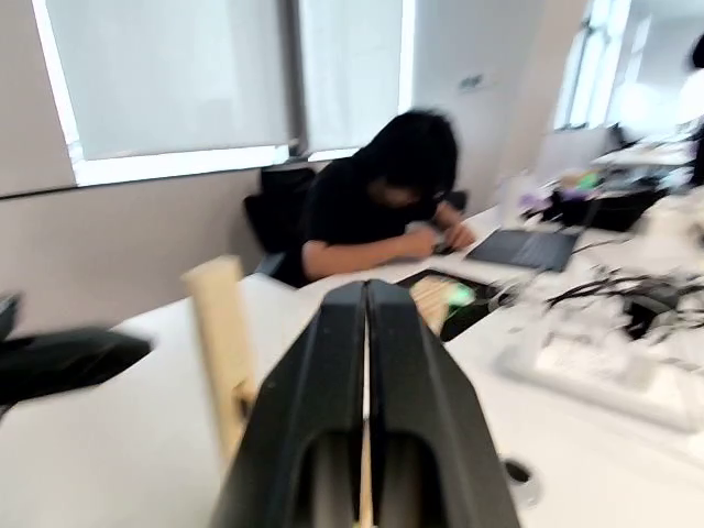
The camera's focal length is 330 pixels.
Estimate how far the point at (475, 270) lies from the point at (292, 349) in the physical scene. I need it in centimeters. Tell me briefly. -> Estimated: 84.4 cm.
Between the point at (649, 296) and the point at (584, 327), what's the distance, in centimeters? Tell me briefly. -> I'd say 15.2 cm.
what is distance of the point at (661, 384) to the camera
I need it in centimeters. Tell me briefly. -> Close to 39.9 cm.
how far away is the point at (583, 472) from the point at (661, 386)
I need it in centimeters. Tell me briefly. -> Estimated: 16.8 cm.
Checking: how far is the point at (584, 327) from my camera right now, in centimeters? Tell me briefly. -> Roughly 57.6 cm.
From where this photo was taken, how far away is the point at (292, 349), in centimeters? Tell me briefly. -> Somewhere near 7.0 cm.
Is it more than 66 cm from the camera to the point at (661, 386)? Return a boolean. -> False
